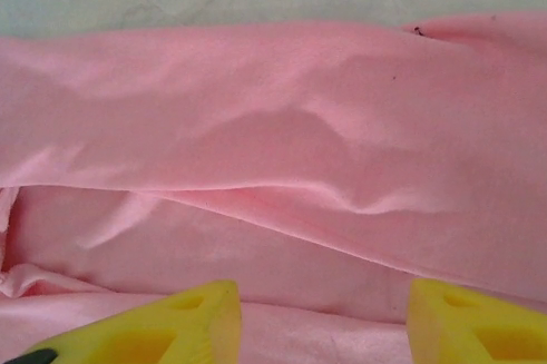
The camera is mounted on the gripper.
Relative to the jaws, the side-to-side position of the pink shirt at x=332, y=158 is 0.5 centimeters to the right.
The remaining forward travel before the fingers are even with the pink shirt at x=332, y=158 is 8.4 centimeters.
